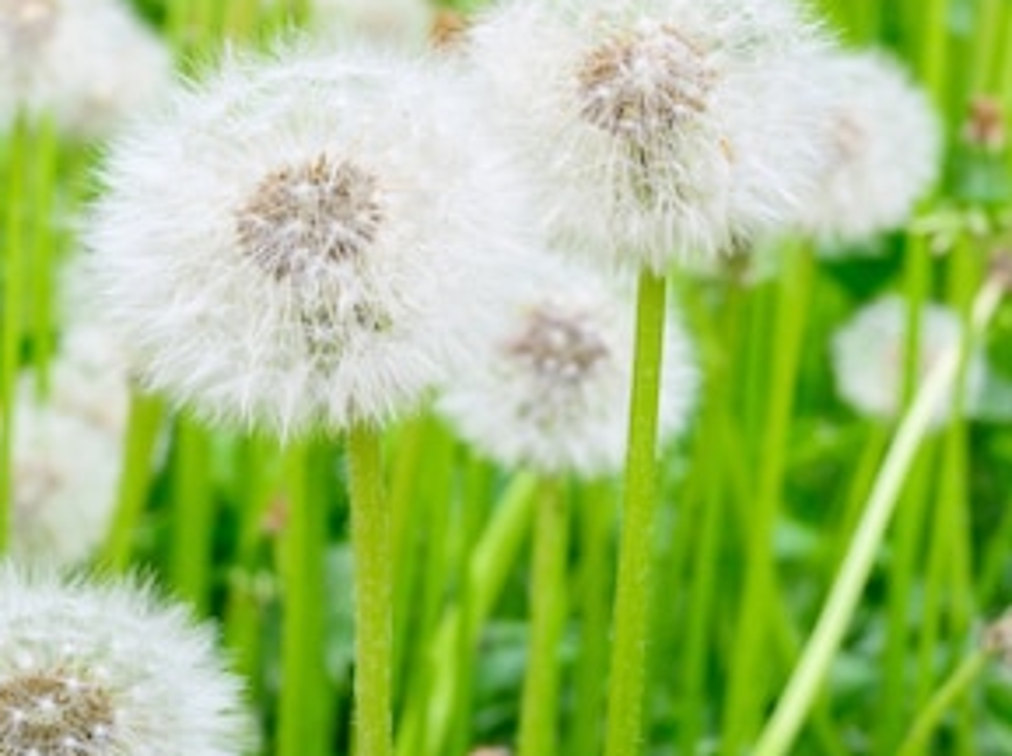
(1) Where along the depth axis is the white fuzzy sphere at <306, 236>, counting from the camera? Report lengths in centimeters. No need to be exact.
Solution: Around 47 cm
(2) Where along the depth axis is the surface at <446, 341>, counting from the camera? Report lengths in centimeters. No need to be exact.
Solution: Around 46 cm
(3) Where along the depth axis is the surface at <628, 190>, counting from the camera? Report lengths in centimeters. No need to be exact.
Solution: Around 46 cm
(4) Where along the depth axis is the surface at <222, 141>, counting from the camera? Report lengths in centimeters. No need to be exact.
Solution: Around 48 cm
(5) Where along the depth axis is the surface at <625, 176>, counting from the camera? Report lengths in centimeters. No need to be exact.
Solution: Around 46 cm
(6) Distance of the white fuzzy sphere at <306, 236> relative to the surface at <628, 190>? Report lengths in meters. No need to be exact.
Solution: Around 0.04 m
